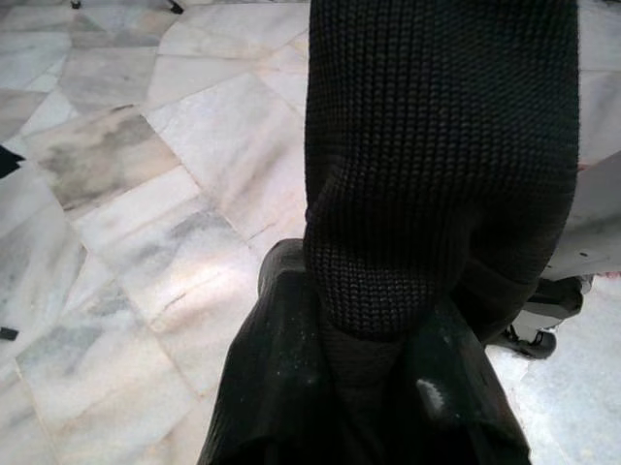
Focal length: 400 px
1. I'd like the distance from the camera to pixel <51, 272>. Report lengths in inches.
Approx. 35.9 in
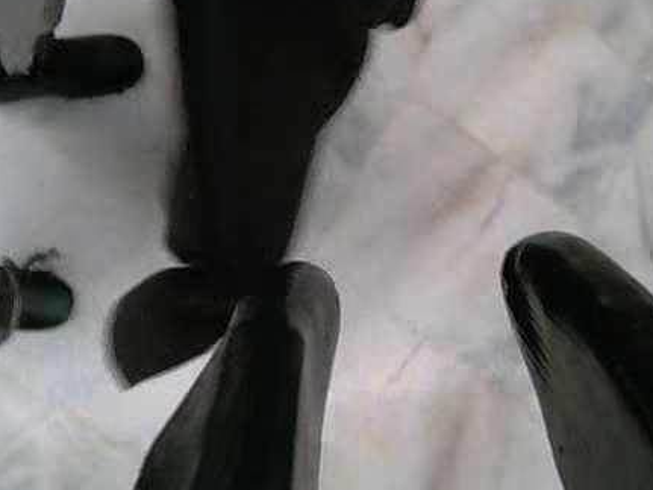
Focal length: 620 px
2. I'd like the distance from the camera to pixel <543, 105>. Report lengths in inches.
Approx. 35.2 in
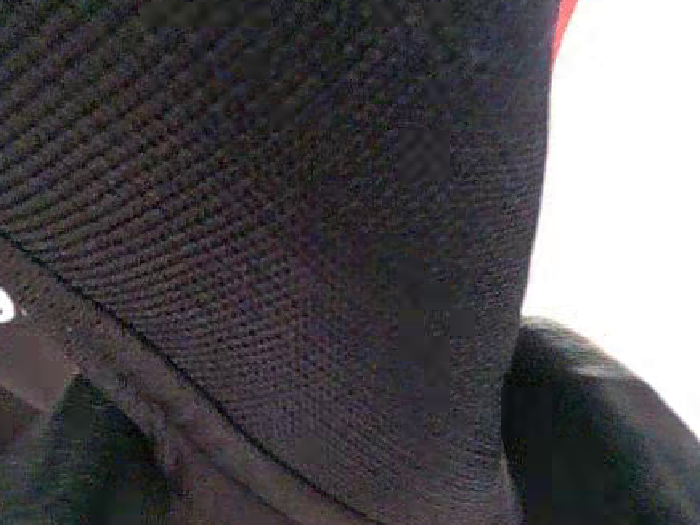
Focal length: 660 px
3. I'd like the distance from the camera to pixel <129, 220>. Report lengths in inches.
Approx. 2.3 in
